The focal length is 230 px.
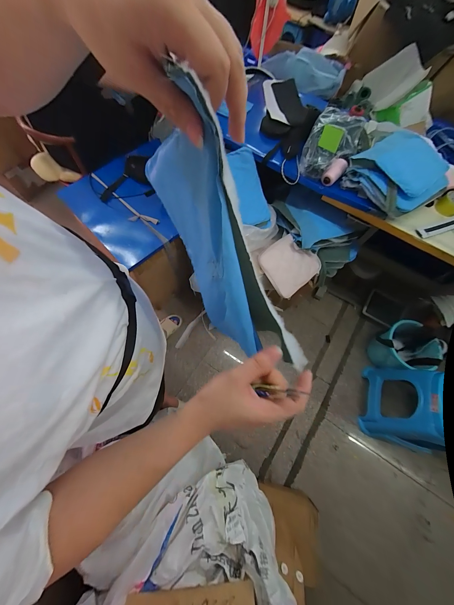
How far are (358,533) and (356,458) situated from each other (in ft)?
0.955

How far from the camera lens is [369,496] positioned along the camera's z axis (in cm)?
111.4

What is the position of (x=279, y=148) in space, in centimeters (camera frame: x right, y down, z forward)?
(21.9, -64.6, 95.1)

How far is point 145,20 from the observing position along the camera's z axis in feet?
0.469

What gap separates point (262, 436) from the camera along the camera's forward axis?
3.912ft

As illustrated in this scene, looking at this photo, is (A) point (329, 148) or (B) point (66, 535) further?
(A) point (329, 148)

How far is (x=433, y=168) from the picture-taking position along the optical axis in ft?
2.747

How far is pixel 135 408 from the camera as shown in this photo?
1.600 ft

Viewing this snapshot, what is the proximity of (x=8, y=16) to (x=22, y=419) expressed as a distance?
0.325m

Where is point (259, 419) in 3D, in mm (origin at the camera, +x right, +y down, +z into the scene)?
(37, 131, 261)

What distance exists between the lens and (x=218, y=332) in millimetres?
1335

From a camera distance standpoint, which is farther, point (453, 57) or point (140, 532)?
point (453, 57)

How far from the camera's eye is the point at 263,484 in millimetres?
992

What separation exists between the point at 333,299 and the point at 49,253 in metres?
1.516

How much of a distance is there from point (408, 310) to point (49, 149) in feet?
6.847

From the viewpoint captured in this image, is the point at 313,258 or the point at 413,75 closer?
the point at 313,258

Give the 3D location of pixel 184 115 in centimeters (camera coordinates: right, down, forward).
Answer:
(-3.4, -14.9, 18.1)

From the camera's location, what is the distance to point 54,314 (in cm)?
22.6

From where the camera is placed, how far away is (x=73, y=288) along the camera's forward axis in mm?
256

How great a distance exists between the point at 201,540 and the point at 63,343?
0.662 metres

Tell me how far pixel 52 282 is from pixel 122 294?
117 millimetres

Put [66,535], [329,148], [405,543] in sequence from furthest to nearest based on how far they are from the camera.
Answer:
1. [405,543]
2. [329,148]
3. [66,535]

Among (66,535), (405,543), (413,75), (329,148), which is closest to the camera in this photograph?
(66,535)
